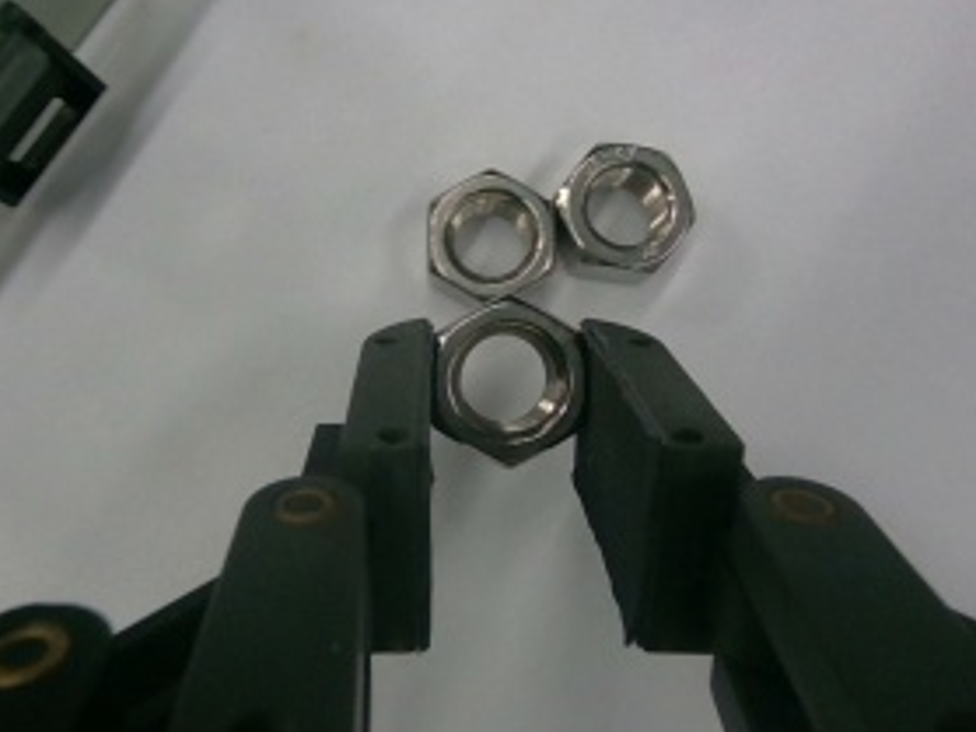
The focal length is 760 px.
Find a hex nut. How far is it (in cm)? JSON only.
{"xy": [508, 439], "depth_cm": 9.7}
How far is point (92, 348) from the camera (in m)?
0.133
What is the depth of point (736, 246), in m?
0.135
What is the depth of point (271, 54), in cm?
13.8
